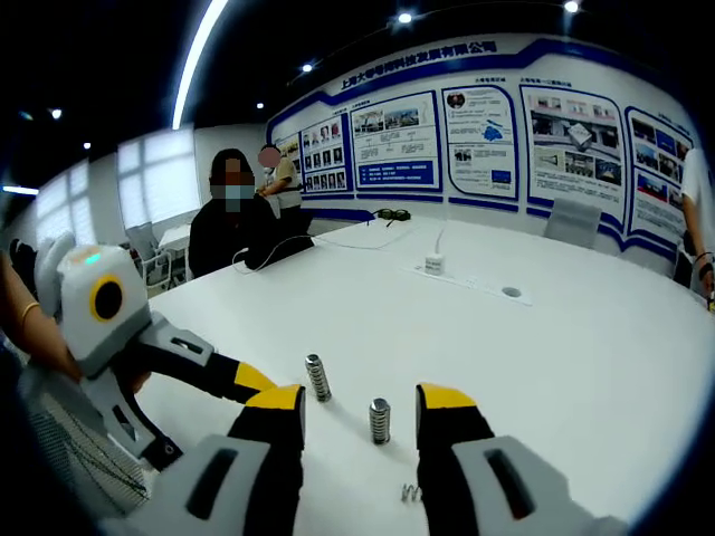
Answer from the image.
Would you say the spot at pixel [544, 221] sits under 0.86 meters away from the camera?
no
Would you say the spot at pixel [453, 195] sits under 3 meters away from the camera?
yes
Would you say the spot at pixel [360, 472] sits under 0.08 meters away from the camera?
no
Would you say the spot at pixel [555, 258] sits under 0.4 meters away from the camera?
no
